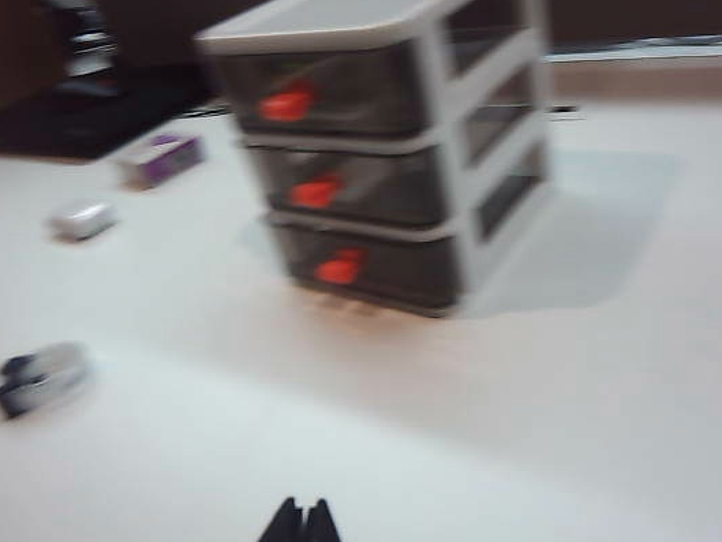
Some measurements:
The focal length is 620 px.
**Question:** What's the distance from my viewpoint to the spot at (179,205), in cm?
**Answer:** 56.0 centimeters.

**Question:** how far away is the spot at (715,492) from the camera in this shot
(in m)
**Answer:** 0.228 meters.

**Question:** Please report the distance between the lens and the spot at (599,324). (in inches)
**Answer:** 12.5 inches.

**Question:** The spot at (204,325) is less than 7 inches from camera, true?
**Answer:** No.

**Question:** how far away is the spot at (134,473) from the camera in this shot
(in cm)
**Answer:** 29.8 centimeters.

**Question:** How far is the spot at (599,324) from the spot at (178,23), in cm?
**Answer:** 79.3 centimeters.

